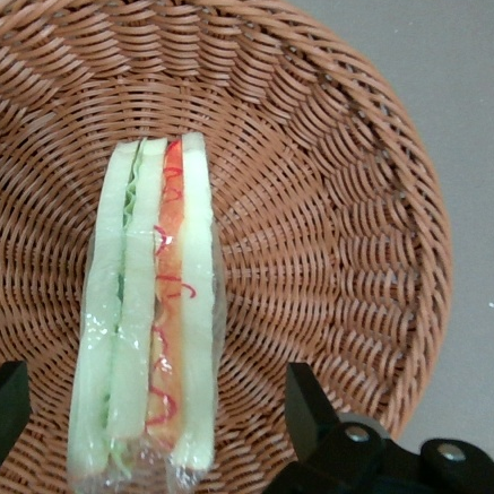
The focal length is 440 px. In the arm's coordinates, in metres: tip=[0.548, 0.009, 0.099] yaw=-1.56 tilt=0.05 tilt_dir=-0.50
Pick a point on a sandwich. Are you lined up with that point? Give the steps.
Sandwich: at (150, 313)
Spot straight below the gripper: (160, 368)
Error right in the image ≈ -0.003 m
Error up in the image ≈ 0.021 m
Image right, in the arm's axes = (cos(yaw), sin(yaw)) = (cos(-1.56), sin(-1.56)) = (0.011, -1.000)
Image up, in the arm's axes = (-sin(yaw), cos(yaw)) = (1.000, 0.011)
Move = error right × image right + error up × image up = -0.003 × (0.011, -1.000) + 0.021 × (1.000, 0.011) = (0.021, 0.003) m
Target = tip + move = (0.548, 0.009) + (0.021, 0.003) = (0.569, 0.012) m
Length of the move = √(0.021² + 0.003²) = 0.021 m
Lined up (within 0.02 m)? 0.021 ≥ 0.02, so no
